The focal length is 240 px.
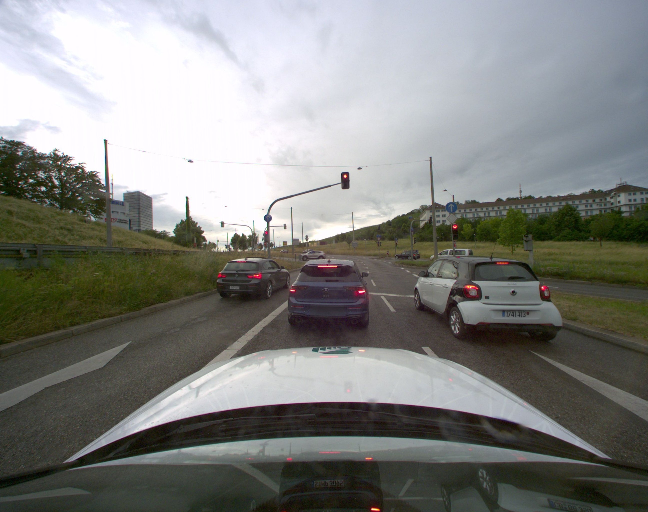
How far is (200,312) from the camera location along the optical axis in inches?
263

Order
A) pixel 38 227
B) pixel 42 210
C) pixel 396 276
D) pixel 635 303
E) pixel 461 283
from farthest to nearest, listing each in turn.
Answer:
1. pixel 42 210
2. pixel 38 227
3. pixel 396 276
4. pixel 635 303
5. pixel 461 283

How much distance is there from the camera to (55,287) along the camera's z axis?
4958mm

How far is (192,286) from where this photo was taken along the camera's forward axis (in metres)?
8.81

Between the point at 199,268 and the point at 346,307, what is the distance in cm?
760

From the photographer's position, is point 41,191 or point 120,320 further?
point 41,191

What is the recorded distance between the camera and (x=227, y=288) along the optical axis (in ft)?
26.6

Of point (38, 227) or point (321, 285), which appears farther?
point (38, 227)

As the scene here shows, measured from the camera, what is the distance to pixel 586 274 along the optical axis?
14540mm

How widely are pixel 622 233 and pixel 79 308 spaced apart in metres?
92.4

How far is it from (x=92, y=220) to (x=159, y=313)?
4322cm

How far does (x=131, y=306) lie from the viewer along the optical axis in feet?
20.5

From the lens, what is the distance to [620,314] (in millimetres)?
5812

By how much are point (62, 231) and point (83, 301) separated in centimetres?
2717

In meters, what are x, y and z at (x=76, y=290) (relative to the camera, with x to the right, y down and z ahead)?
(-5.81, 0.81, 5.60)

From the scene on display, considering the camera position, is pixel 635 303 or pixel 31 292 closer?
pixel 31 292

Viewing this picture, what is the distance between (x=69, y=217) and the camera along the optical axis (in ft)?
96.8

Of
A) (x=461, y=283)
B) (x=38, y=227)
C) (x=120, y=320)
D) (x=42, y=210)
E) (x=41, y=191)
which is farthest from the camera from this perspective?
(x=41, y=191)

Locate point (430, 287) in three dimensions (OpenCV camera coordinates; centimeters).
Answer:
(247, 80, 587)

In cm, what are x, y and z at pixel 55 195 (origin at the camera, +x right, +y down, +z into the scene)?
(-4044, -859, 3586)

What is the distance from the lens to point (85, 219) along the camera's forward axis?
32133mm

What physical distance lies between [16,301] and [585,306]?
1338 cm

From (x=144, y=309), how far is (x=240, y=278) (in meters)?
2.62
